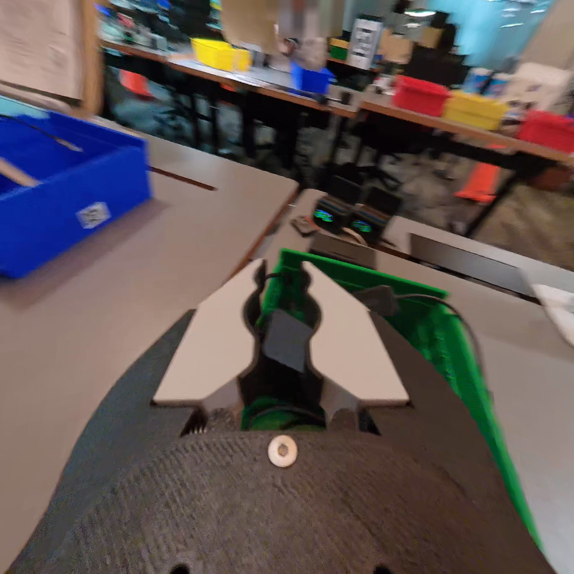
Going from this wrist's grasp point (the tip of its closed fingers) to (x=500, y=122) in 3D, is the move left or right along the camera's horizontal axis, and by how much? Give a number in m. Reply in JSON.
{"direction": "right", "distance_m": 1.221}

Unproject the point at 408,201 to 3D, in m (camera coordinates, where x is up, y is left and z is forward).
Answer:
(0.845, -1.202, 2.383)

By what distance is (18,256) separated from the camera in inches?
11.95

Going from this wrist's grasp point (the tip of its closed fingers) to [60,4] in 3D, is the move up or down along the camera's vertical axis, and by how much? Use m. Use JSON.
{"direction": "up", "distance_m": 0.479}

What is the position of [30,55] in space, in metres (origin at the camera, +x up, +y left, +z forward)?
(0.434, 0.480, 0.451)

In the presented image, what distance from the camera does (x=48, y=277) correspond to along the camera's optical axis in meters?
0.325

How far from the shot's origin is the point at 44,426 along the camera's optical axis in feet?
0.724

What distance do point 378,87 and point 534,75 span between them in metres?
0.897

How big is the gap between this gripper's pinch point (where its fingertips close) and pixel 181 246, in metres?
0.315

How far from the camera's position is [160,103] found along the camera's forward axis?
305.6cm

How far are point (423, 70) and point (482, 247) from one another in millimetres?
2191

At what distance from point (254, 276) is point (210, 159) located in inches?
25.87

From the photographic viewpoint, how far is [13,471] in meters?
0.198

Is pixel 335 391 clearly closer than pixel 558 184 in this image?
Yes

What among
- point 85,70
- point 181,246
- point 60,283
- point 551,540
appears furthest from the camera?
point 85,70

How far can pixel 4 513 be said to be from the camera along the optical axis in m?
0.182

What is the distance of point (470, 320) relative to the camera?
0.412m

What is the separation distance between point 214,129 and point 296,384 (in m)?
2.348

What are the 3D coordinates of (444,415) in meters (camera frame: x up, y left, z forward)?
(-0.032, -0.040, 0.061)

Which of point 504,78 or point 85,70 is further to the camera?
point 504,78

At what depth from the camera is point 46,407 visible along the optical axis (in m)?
0.230

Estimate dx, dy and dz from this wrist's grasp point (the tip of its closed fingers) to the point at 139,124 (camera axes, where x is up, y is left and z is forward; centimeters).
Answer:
(168.6, 155.0, 237.3)

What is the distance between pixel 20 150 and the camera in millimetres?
415

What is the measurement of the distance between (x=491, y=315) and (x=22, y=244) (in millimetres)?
715

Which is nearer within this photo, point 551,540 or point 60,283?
point 551,540

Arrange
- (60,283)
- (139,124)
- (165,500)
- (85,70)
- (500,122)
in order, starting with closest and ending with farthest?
(165,500)
(60,283)
(85,70)
(500,122)
(139,124)

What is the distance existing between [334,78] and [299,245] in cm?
301.0
